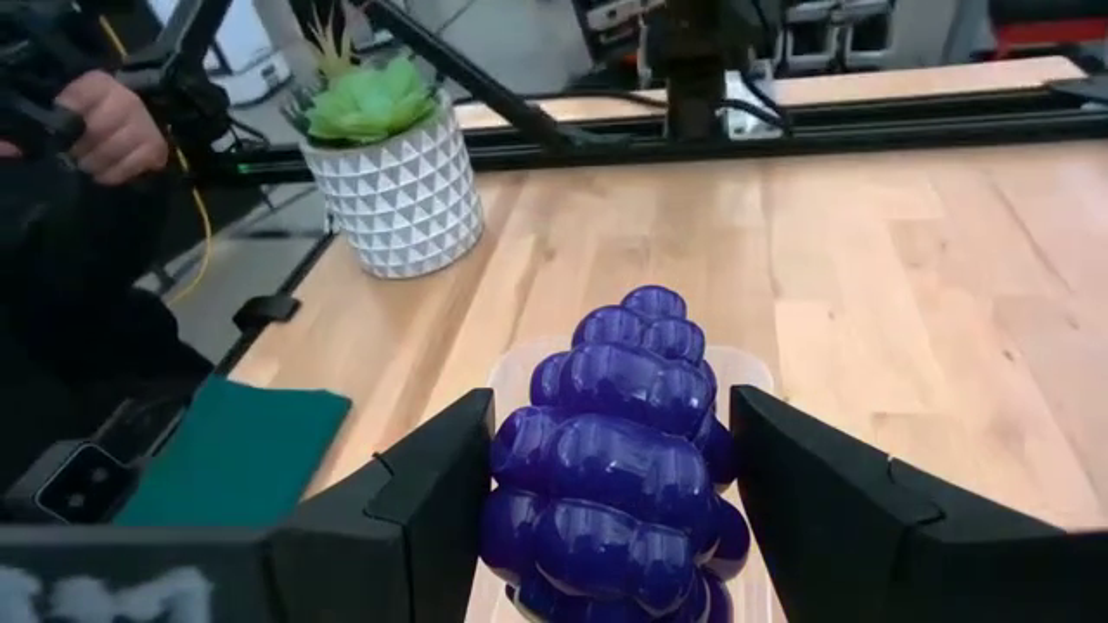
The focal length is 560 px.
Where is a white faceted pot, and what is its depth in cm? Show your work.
Position in the image: (402, 199)
Edges: (333, 219), (472, 171)
Size in the image = √((472 − 333)² + (219 − 171)²) = 147 px
Actual size ≈ 12.8 cm
Distance = focal length × actual size ÷ size in the image = 560 × 12.8 ÷ 147 = 48.8 cm
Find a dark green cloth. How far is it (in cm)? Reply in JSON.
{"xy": [232, 468], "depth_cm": 37.0}
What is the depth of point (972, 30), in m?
2.108
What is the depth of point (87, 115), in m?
0.533
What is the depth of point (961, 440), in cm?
31.5
